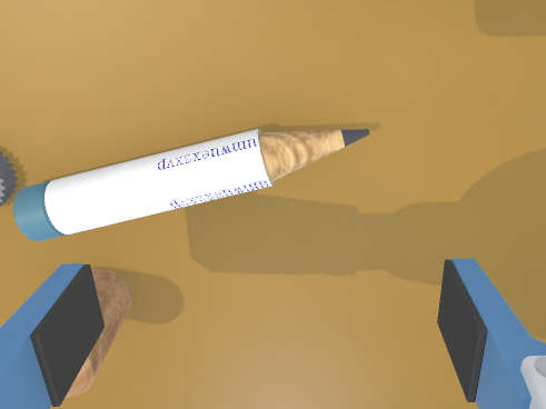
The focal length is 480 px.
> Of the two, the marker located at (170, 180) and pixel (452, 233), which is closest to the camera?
It looks like the marker located at (170, 180) is nearer.
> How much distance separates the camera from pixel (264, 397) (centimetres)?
20.2 cm.
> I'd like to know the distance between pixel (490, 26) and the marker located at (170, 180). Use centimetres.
It comes to 10.5 cm.
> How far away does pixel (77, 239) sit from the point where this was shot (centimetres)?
It's about 17.2 cm away.
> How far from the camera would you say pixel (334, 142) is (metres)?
Roughly 0.141 m.
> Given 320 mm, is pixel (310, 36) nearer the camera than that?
Yep
